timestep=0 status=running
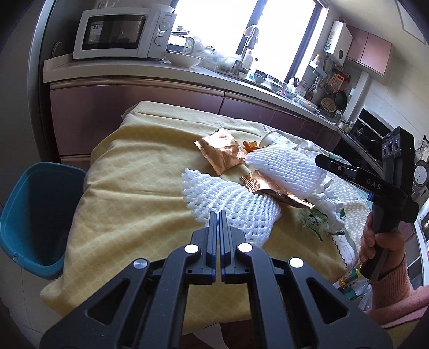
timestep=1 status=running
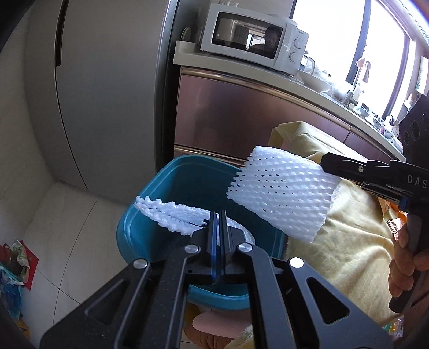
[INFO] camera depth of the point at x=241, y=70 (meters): 0.45
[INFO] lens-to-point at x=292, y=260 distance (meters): 0.07
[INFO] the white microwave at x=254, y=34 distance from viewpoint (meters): 0.49
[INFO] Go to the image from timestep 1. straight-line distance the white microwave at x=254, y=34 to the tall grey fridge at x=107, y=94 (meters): 0.62
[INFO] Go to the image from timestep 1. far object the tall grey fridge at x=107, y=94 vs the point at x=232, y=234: tall grey fridge at x=107, y=94
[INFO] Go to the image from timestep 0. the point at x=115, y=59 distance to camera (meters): 0.47
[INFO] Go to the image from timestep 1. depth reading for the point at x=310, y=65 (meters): 0.75
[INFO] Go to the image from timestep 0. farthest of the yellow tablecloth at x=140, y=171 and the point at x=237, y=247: yellow tablecloth at x=140, y=171
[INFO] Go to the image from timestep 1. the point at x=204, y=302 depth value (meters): 0.12
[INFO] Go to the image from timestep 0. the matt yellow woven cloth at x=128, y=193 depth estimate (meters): 0.17
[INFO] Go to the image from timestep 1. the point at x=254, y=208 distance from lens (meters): 0.16
